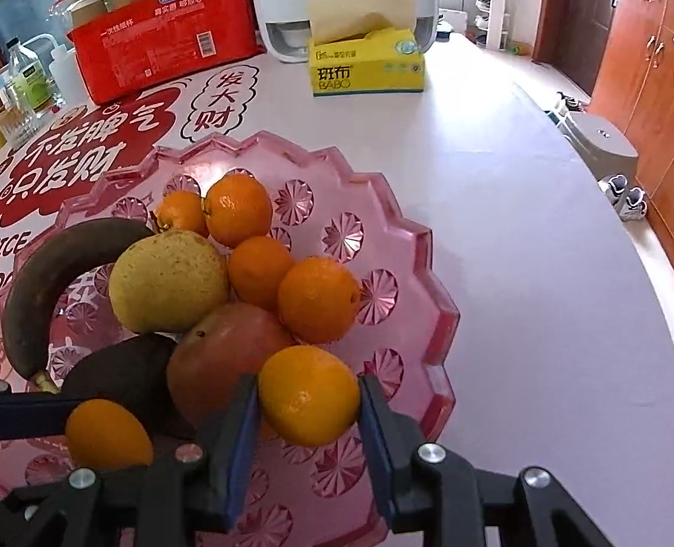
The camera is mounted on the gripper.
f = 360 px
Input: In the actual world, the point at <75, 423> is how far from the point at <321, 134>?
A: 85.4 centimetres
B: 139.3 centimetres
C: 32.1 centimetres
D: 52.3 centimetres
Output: C
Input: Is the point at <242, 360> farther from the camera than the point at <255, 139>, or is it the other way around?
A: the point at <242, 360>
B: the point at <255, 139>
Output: B
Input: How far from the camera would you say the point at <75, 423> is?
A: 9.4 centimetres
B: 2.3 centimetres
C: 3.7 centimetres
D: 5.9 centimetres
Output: A
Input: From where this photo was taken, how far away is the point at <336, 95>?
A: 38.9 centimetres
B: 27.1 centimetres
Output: A
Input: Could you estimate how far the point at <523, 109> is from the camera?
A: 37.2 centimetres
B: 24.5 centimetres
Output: A
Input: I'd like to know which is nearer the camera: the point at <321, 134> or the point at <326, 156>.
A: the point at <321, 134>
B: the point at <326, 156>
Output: B
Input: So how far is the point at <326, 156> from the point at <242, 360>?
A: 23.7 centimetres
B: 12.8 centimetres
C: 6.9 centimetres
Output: B
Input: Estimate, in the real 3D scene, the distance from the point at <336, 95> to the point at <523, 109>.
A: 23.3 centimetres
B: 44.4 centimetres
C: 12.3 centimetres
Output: A
